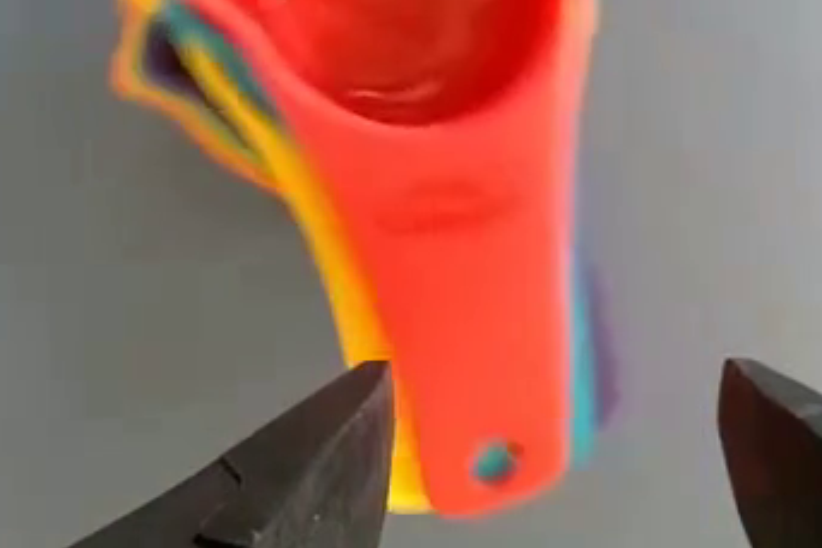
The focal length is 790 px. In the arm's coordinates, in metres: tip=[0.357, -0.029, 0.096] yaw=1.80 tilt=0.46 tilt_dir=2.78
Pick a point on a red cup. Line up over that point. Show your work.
Red cup: pixel (400, 46)
Spot straight below the gripper: (521, 387)
Gap right in the image ≈ -0.022 m
Gap up in the image ≈ 0.060 m
Image right, in the arm's axes = (cos(yaw), sin(yaw)) = (cos(1.80), sin(1.80)) = (-0.227, 0.974)
Image up, in the arm's axes = (-sin(yaw), cos(yaw)) = (-0.974, -0.227)
Move = gap right × image right + gap up × image up = -0.022 × (-0.227, 0.974) + 0.060 × (-0.974, -0.227) = (-0.053, -0.035) m
New position = tip + move = (0.357, -0.029) + (-0.053, -0.035) = (0.304, -0.064) m
Length of the move = √((-0.053)² + (-0.035)²) = 0.064 m
Lined up before the move (within 0.02 m)? 0.064 ≥ 0.02, so no
